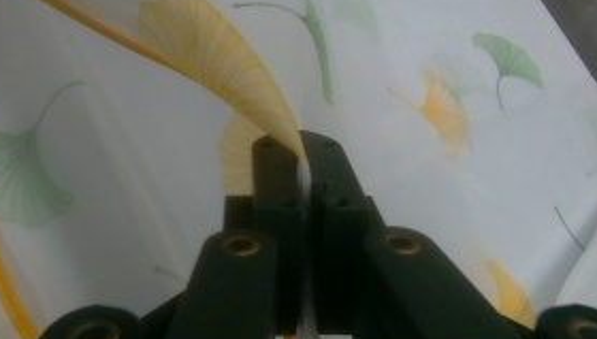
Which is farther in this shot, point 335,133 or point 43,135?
point 335,133

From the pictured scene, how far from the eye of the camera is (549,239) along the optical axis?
0.874ft

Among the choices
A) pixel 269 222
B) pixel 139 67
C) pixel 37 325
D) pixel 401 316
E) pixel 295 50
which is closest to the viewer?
pixel 401 316

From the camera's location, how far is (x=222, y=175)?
0.621 feet

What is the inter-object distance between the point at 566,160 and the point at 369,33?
0.146 metres

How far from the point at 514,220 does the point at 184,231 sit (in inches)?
7.00

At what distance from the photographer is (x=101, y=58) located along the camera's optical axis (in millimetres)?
181

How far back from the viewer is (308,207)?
89mm

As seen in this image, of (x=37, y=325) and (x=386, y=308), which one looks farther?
(x=37, y=325)

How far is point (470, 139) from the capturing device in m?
0.265

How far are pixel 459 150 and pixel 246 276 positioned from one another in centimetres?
21.6

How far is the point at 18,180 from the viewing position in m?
0.154

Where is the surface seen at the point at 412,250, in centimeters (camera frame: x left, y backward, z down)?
(-1.7, -7.3, 1.2)

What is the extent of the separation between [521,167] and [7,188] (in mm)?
259

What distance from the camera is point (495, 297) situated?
0.234 m

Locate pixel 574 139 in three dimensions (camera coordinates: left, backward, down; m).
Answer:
(-0.172, -0.309, -0.019)

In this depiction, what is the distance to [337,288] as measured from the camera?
8.3cm

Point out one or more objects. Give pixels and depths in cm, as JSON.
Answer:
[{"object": "leaf-print cloth", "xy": [120, 97], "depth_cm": 18.0}]
